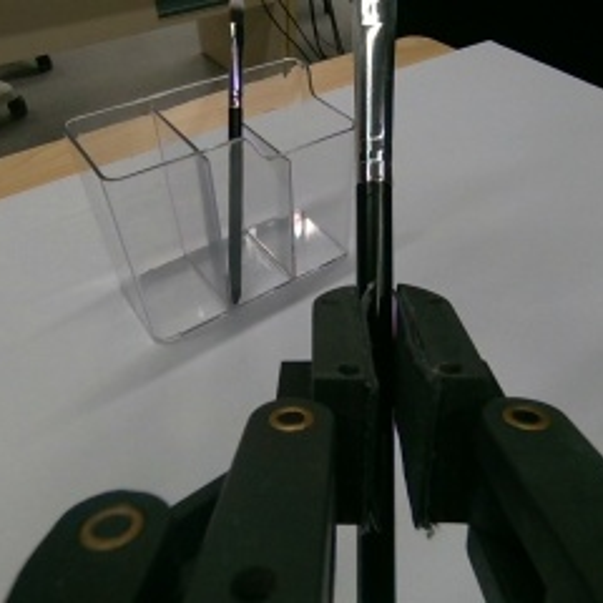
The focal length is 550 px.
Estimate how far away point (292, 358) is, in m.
0.277
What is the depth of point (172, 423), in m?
0.251
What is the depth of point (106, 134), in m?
0.254
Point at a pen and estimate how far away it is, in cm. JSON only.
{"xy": [237, 116], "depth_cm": 27.6}
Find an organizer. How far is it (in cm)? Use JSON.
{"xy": [154, 144], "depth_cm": 27.0}
